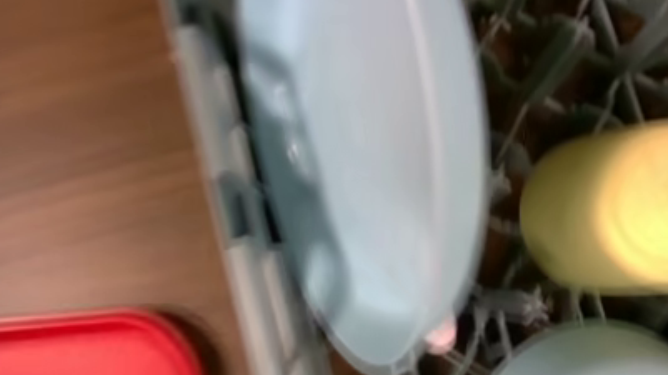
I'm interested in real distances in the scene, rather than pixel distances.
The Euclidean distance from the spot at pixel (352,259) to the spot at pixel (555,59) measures 14.3 cm.
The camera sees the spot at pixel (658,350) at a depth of 20.8 cm.
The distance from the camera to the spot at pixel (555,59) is 26.7 cm.
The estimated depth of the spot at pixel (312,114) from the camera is 24.7 cm.
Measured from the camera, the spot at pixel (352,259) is 23.1 cm away.
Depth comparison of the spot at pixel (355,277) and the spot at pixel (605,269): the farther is the spot at pixel (355,277).
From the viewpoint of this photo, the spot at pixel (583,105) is 29.7 cm away.
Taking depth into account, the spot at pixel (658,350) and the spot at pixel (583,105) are 14.3 cm apart.
